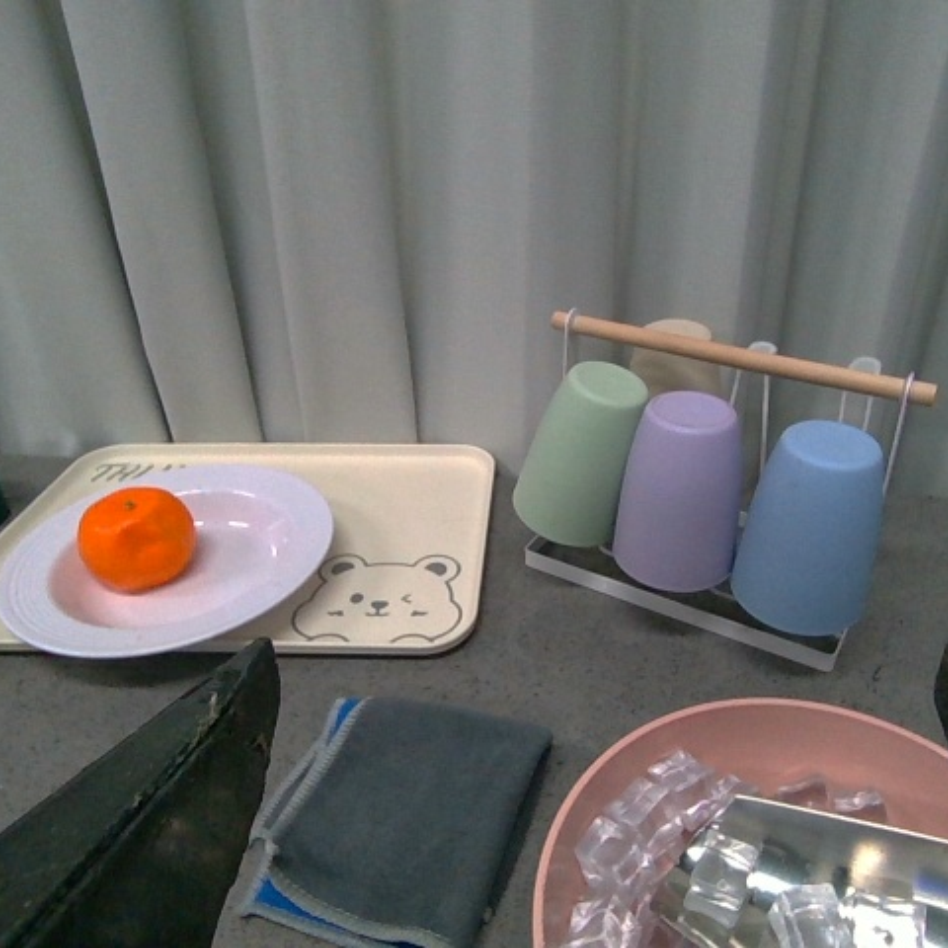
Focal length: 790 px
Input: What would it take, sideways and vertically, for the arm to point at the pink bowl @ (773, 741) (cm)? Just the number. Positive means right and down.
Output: (10.0, 20.2)
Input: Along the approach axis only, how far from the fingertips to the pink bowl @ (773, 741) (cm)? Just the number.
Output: 16.7
